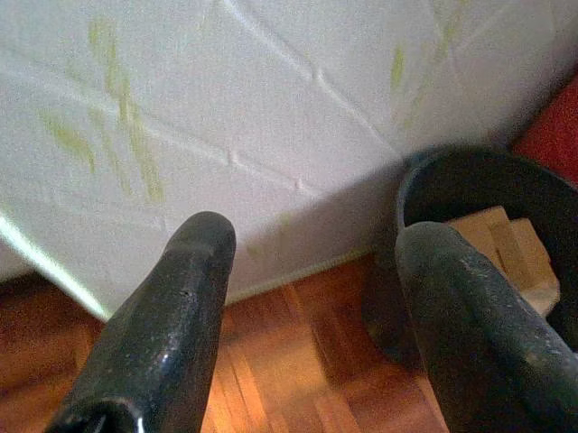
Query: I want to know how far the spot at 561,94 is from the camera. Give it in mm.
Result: 473 mm
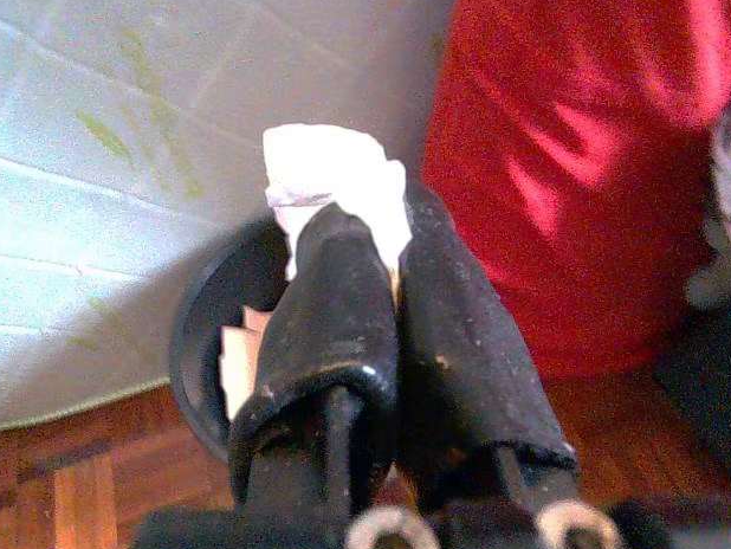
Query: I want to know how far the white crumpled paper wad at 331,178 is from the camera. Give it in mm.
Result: 84 mm
